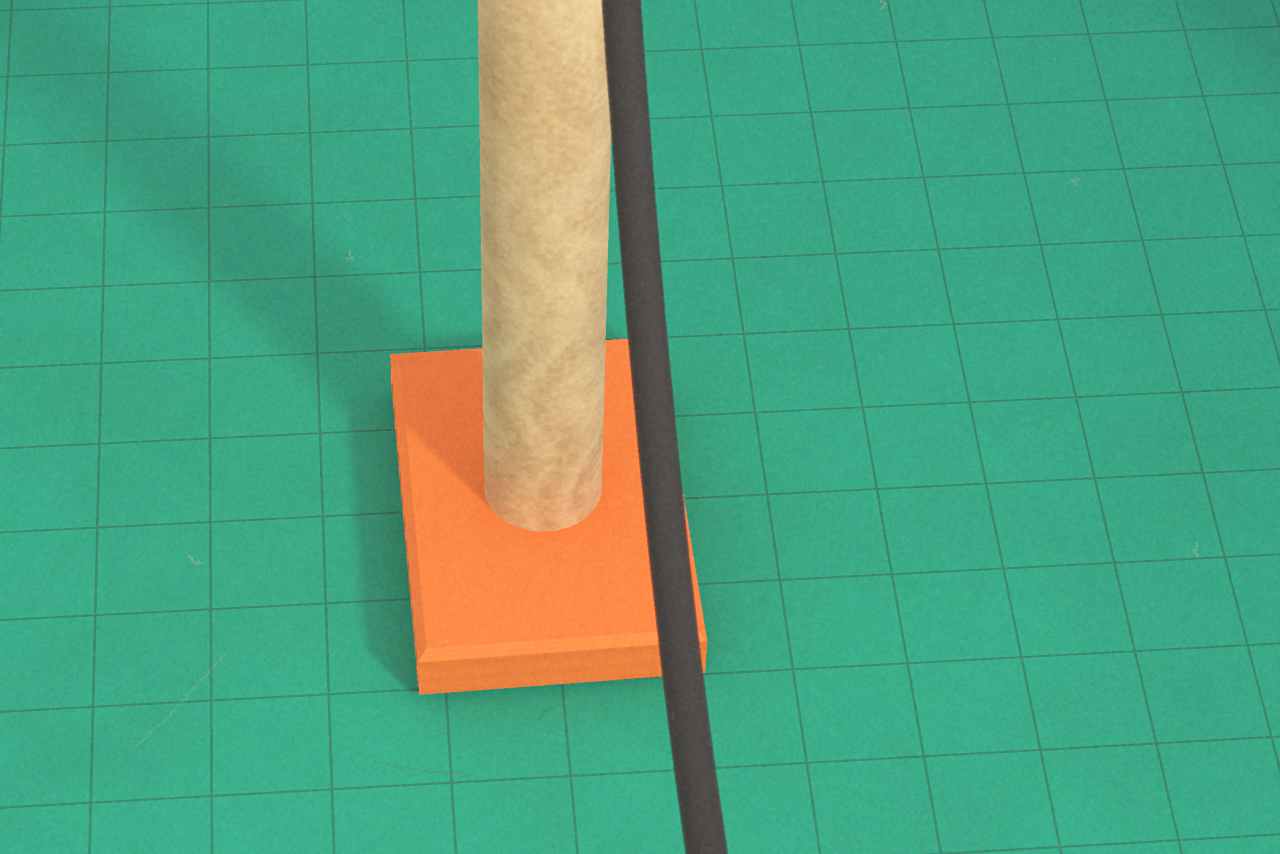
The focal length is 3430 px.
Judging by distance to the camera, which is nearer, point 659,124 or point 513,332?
point 513,332

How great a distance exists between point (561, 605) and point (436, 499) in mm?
40

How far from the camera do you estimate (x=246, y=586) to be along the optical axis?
29.35 inches

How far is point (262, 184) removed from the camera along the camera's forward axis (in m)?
0.829

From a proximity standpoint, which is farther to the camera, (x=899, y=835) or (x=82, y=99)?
(x=82, y=99)

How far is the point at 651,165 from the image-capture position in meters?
0.498

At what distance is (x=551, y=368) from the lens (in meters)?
0.700

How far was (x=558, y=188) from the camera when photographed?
0.662m

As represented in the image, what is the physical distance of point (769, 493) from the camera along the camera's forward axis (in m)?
0.767

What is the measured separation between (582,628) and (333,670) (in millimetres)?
55

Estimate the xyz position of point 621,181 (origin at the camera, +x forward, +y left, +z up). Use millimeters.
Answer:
(497, 3, 36)

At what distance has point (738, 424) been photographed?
30.74 inches

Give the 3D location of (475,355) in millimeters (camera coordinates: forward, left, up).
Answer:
(772, 37, 16)

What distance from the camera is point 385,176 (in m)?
0.832

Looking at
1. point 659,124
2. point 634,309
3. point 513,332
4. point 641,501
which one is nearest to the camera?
point 634,309

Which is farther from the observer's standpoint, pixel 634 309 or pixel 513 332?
pixel 513 332

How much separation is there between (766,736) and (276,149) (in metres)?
0.210

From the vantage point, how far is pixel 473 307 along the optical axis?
80.3 cm

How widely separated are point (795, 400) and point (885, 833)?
0.121 metres

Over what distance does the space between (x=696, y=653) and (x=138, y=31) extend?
0.430 metres

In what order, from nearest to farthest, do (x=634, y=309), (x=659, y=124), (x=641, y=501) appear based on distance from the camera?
(x=634, y=309) < (x=641, y=501) < (x=659, y=124)

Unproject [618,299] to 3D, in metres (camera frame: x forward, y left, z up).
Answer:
(0.806, 0.005, 0.030)
